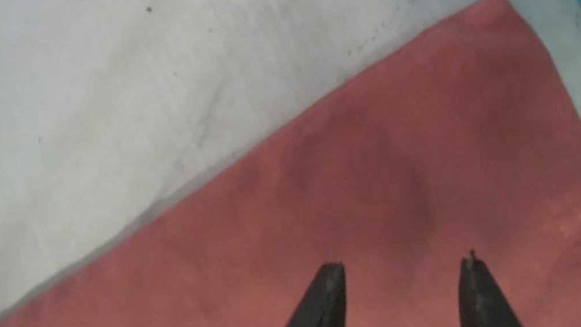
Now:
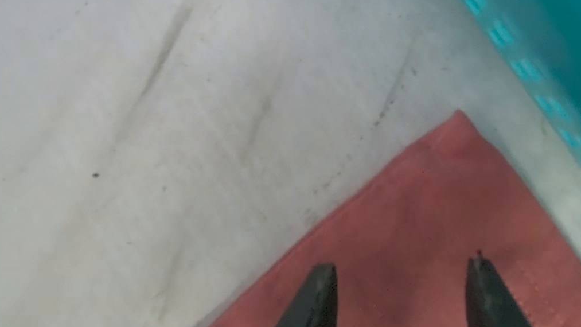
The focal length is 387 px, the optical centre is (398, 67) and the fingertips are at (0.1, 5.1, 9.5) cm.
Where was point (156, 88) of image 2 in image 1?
out of view
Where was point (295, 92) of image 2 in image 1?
out of view
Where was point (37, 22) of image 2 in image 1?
out of view
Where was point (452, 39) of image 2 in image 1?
out of view
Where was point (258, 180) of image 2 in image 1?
[297, 34]
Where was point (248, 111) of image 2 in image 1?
out of view
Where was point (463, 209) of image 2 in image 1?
[489, 83]
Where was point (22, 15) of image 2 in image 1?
out of view
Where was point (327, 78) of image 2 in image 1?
out of view
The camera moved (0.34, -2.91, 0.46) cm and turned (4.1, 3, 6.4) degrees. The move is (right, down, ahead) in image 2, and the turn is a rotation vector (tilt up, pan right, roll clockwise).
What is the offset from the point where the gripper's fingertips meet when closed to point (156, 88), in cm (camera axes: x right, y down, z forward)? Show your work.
Match in image 1: out of view, so can't triangulate
Depth ≈ 12.0 cm
Right of the camera = (x - centre x) * depth / focal length = (156 - 398) * 12.0 / 387 = -7.5 cm
Down from the camera = (y - centre y) * depth / focal length = (88 - 67) * 12.0 / 387 = 0.7 cm
From the fingertips = (right, down, depth) - fingertips = (-7.5, 0.7, 12.0) - (0.1, 5.1, 9.5) = (-7.6, -4.4, 2.5) cm
Between the fingers? no
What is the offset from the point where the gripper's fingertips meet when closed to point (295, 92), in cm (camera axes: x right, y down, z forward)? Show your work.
Match in image 1: out of view, so can't triangulate
Depth ≈ 12.2 cm
Right of the camera = (x - centre x) * depth / focal length = (295 - 398) * 12.2 / 387 = -3.2 cm
Down from the camera = (y - centre y) * depth / focal length = (92 - 67) * 12.2 / 387 = 0.8 cm
From the fingertips = (right, down, depth) - fingertips = (-3.2, 0.8, 12.2) - (0.1, 5.1, 9.5) = (-3.3, -4.3, 2.7) cm
Between the fingers? no
